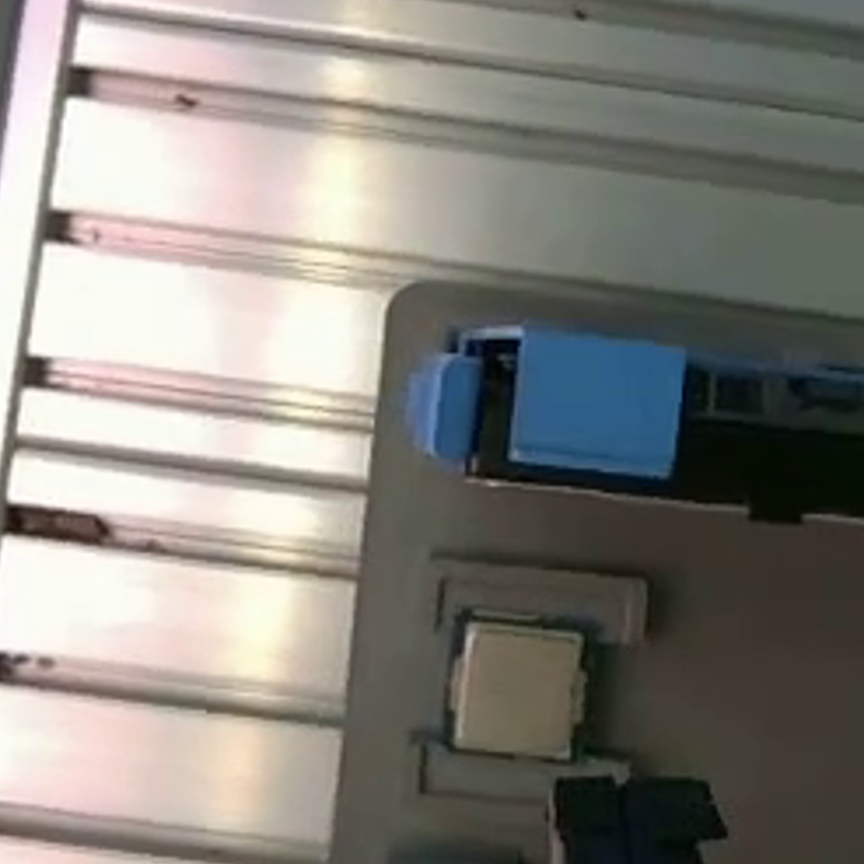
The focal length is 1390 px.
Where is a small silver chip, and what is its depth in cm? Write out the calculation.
Location: (522, 673)
Opposite edges: (451, 684), (584, 696)
Apparent size = √((584 − 451)² + (696 − 684)²) = 134 px
Actual size ≈ 3.4 cm
Distance from the camera = focal length × actual size / apparent size = 1390 × 3.4 / 134 = 35.3 cm
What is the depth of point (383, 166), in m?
0.379
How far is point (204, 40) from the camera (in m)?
0.380
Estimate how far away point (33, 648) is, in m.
0.371
